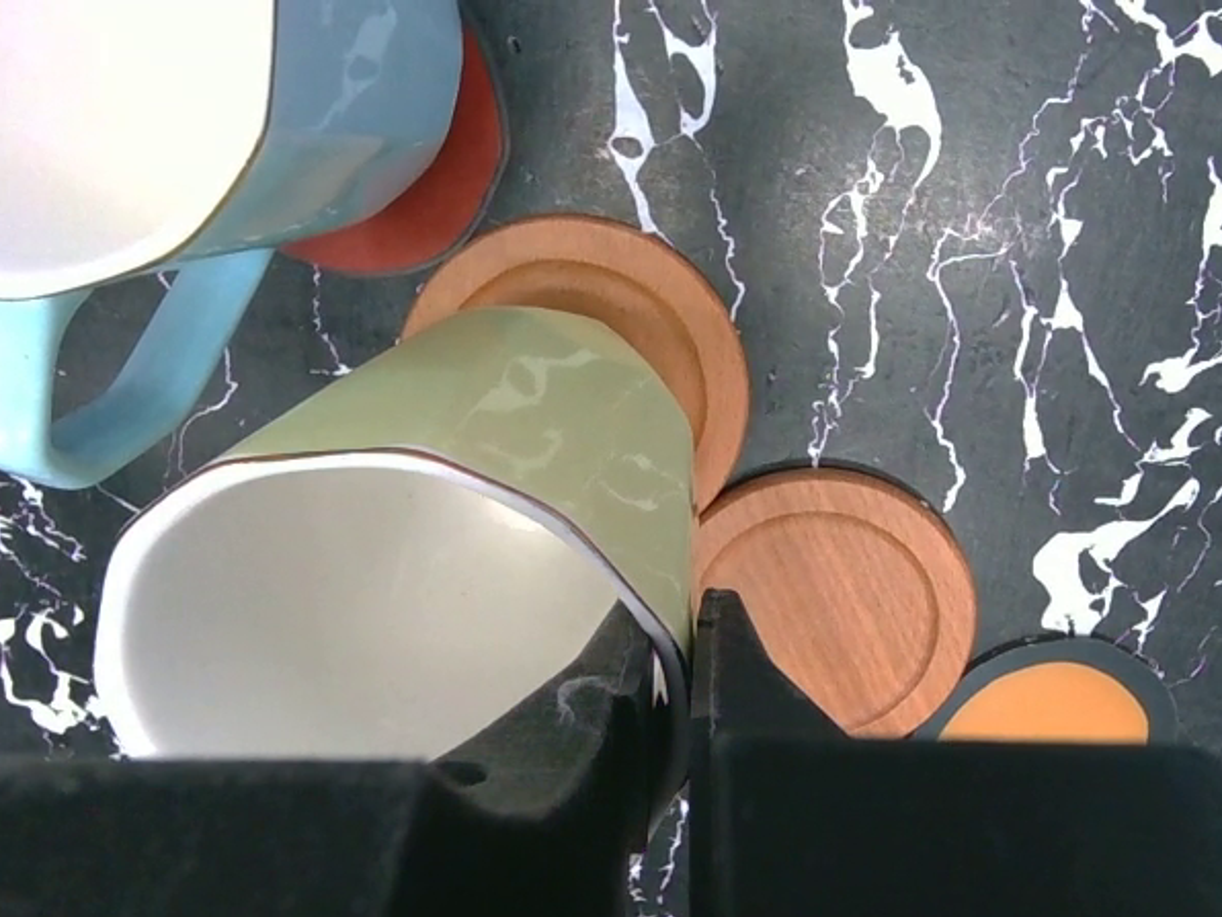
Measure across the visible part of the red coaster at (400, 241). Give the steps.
Actual span ≈ 5.7 cm
Edges: (348, 273), (498, 93)
Apparent span = √((498 − 348)² + (273 − 93)²) = 234 px
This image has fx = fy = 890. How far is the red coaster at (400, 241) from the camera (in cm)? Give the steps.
Distance from the camera = focal length × actual span ÷ apparent span = 890 × 5.7 ÷ 234 = 21.7 cm
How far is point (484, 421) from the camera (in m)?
0.121
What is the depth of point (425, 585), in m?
0.166
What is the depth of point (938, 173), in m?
0.214
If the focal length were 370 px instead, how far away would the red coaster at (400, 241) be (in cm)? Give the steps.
Distance from the camera = focal length × actual span ÷ apparent span = 370 × 5.7 ÷ 234 = 9.0 cm
